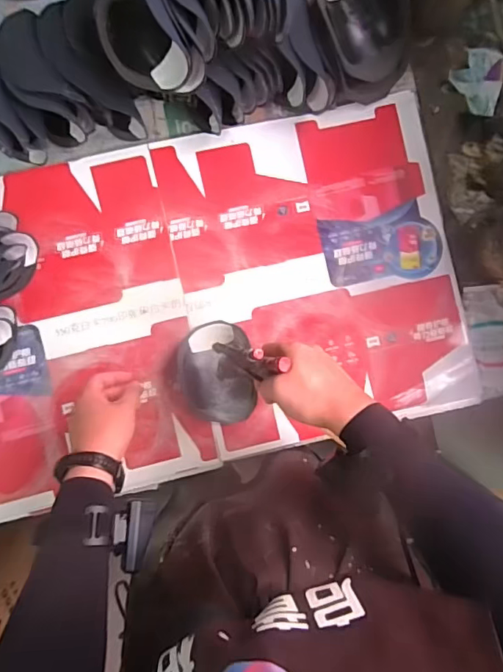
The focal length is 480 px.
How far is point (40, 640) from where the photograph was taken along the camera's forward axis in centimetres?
41.1

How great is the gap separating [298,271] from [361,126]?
0.786 feet

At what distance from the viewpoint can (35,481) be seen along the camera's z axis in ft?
2.292

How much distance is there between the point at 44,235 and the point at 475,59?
2.222 feet

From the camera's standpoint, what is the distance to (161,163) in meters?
0.701

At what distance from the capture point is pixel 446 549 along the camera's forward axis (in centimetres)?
40.4

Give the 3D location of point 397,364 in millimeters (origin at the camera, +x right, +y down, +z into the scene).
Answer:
(222, 42, 715)

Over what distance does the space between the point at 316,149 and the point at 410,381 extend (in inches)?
14.72

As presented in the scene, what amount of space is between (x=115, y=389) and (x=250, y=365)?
20.8cm

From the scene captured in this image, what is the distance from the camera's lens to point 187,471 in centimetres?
70.0

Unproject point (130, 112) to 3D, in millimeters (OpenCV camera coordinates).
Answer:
(-165, -307, 677)

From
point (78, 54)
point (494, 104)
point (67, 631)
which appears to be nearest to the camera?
point (67, 631)

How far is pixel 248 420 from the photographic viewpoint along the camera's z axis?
70.1cm

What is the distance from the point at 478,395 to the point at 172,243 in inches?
20.13

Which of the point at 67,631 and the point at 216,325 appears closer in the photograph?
the point at 67,631

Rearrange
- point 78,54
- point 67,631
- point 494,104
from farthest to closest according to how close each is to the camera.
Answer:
point 494,104 > point 78,54 > point 67,631

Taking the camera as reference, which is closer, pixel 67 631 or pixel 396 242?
pixel 67 631

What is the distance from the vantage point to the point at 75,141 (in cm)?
69.7

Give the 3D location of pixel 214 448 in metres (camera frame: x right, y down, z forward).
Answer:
(-0.051, 0.163, 0.705)

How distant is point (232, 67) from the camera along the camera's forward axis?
2.079 ft

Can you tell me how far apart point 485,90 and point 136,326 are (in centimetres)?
61.9

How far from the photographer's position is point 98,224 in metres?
0.710
